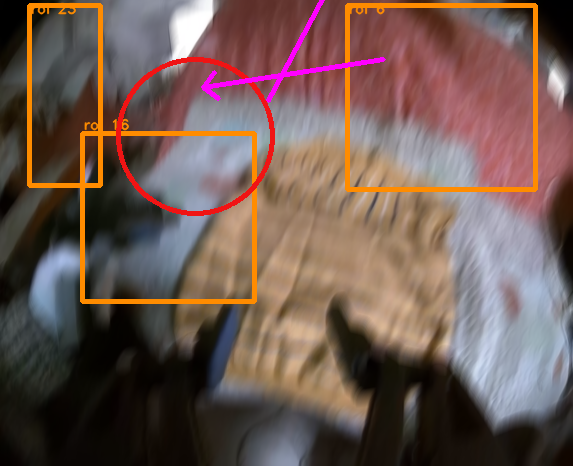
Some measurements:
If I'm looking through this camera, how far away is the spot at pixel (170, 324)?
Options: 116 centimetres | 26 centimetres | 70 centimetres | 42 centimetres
26 centimetres
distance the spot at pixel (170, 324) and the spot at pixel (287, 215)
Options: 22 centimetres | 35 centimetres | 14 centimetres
22 centimetres
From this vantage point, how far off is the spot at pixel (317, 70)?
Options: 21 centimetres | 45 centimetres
45 centimetres
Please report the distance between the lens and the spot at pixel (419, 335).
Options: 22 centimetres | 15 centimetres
22 centimetres
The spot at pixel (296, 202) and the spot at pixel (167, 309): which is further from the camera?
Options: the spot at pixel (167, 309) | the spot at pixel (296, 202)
the spot at pixel (296, 202)
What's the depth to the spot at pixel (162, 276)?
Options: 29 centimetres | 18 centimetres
29 centimetres
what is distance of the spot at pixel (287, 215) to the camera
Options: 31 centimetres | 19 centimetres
31 centimetres
